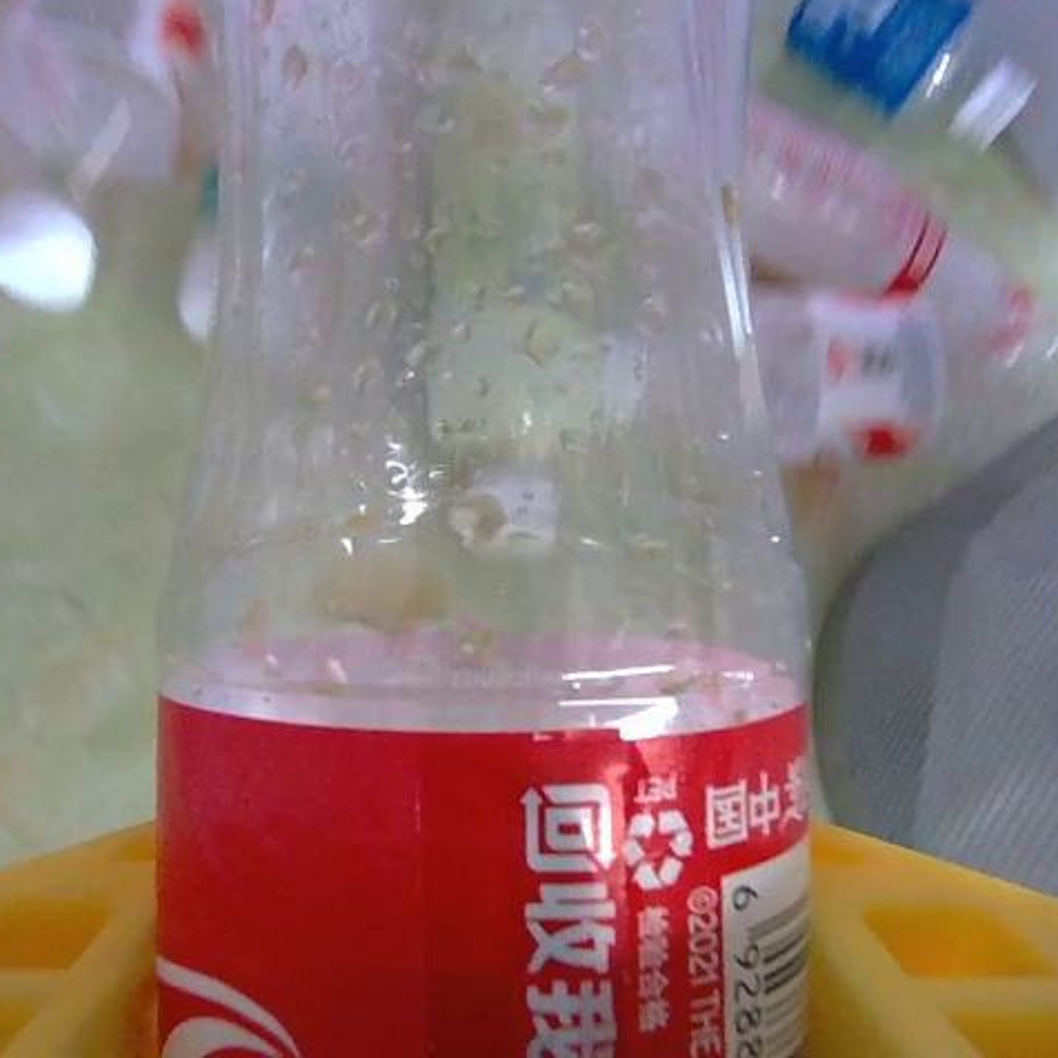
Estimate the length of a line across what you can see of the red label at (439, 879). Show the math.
True span ≈ 4.8 cm
Opposite edges: (158, 879), (807, 879)
Span in pixels = 807 − 158 = 649 px
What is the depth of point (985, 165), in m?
0.461
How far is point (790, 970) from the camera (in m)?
0.062
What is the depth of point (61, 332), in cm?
31.1
